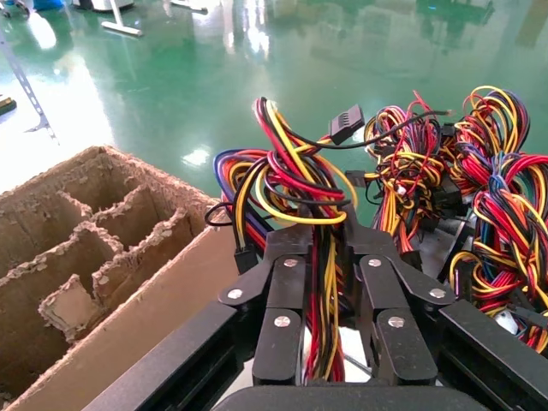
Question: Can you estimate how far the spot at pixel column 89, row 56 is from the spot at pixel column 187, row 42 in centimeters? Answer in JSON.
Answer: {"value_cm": 85.9}

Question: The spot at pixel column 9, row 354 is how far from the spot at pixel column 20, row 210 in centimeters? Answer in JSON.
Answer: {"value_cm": 17.8}

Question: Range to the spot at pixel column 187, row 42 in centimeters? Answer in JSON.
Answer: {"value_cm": 359.0}

